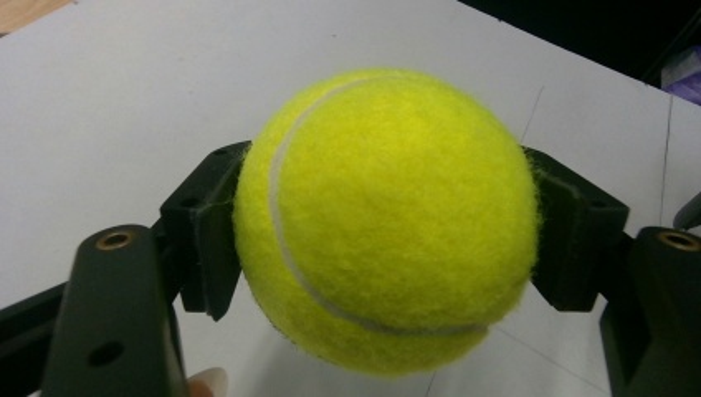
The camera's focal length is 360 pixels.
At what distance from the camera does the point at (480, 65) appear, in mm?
270 mm

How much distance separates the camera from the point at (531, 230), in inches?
2.4 in

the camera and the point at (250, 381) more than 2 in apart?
yep

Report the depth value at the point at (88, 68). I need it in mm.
212 mm

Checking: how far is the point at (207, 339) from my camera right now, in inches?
5.8 in

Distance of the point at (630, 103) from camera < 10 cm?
nope

